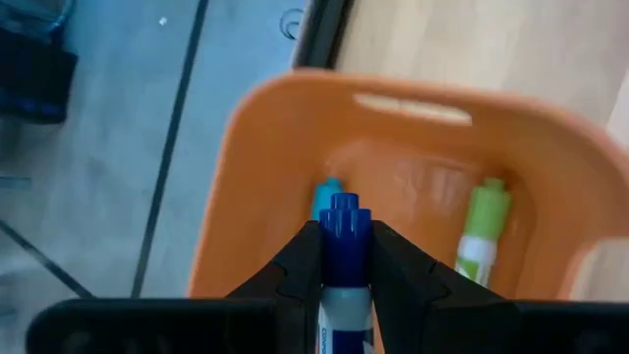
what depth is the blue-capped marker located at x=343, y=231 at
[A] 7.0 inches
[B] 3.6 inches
B
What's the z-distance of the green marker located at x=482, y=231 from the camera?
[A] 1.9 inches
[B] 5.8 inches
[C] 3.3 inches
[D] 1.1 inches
B
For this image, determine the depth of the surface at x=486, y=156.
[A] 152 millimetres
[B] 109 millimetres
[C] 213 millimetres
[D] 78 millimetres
A
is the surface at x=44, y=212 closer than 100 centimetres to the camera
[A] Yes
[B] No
B
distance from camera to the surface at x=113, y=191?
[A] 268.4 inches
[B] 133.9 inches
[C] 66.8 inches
C
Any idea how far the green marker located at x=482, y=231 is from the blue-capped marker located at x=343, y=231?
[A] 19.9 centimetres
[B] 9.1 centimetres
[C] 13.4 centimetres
B
